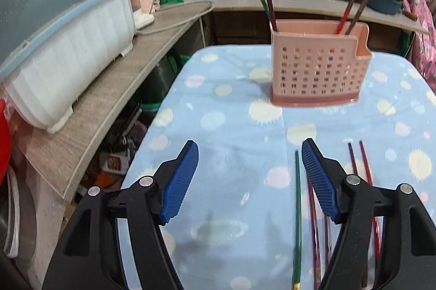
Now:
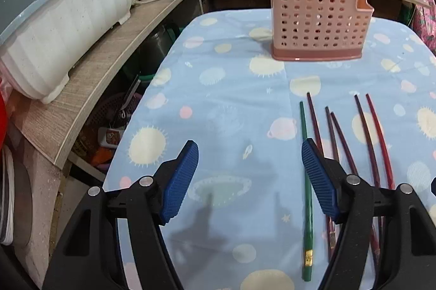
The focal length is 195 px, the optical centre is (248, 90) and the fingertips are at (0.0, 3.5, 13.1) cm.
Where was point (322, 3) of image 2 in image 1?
[322, 53]
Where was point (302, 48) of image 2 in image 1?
[300, 95]
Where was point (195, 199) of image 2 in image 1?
[194, 238]
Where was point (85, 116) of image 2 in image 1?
[92, 154]
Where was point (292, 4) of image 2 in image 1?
[292, 55]
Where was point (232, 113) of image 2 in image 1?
[232, 160]
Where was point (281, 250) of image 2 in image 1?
[272, 284]
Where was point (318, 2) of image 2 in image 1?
[318, 53]
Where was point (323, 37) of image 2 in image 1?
[321, 85]
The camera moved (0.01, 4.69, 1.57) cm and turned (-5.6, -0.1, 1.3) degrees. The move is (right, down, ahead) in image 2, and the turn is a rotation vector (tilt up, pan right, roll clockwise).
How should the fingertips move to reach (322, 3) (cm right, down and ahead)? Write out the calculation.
Match in image 1: (322, 53)
Lens distortion: too large to triangulate
Estimated depth: about 26.5 cm
Right of the camera: about 11.4 cm
Down from the camera: about -13.5 cm
Offset = (right, down, depth) - fingertips = (11.4, -13.5, 26.5) - (0.0, 3.5, 13.1) = (11.4, -17.0, 13.4) cm
If I closed now, would that point be between the fingertips? no
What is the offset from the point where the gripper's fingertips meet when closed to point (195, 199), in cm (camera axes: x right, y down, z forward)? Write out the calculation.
Match in image 1: (194, 238)
Lens distortion: too large to triangulate
Estimated depth: about 19.5 cm
Right of the camera: about -6.3 cm
Down from the camera: about 12.8 cm
Offset = (right, down, depth) - fingertips = (-6.3, 12.8, 19.5) - (0.0, 3.5, 13.1) = (-6.3, 9.3, 6.4) cm
If I closed now, would that point be between the fingertips? no
